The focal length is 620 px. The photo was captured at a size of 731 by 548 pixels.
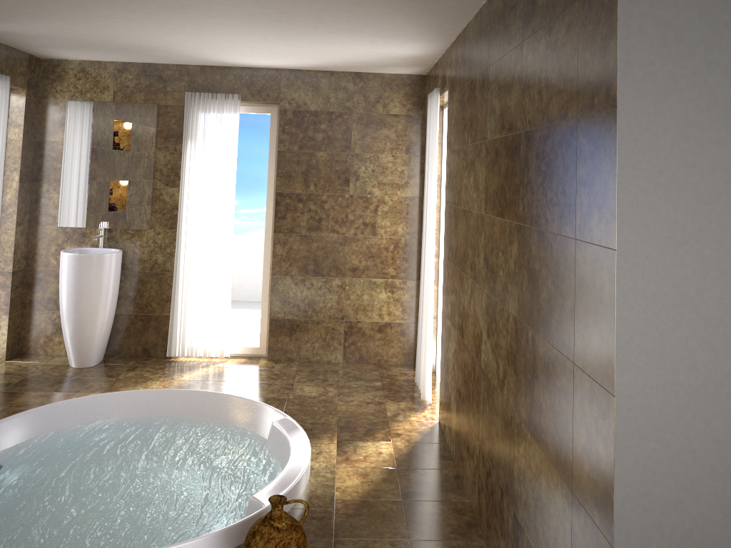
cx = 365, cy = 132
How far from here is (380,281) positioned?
529 centimetres

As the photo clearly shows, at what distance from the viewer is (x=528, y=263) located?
2253mm

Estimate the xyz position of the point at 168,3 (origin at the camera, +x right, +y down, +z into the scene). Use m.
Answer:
(-1.09, -0.71, 3.42)

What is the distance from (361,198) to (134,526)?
10.1 feet

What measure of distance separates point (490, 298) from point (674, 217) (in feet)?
4.49

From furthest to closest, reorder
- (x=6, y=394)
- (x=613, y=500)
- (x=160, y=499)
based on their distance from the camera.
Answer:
(x=6, y=394) > (x=160, y=499) > (x=613, y=500)

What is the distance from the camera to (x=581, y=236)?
5.80ft

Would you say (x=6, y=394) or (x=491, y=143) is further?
(x=6, y=394)

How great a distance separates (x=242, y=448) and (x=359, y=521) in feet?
2.76

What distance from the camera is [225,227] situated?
527 centimetres

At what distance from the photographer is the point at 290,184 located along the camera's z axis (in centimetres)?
532

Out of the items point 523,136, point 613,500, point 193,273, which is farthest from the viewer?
point 193,273

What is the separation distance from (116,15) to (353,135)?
228 centimetres

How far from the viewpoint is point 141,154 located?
5289 mm

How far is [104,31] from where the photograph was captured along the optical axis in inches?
165

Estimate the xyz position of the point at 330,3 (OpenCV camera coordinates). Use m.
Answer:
(-0.19, -0.69, 3.28)

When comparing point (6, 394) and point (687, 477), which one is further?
point (6, 394)

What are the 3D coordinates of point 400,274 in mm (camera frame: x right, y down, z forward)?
(304, 1222, 5301)

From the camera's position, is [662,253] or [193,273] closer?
[662,253]

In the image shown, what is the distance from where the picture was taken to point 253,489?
295cm

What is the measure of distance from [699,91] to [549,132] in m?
0.56

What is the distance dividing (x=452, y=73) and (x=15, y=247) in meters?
3.80

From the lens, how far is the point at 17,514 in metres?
2.65
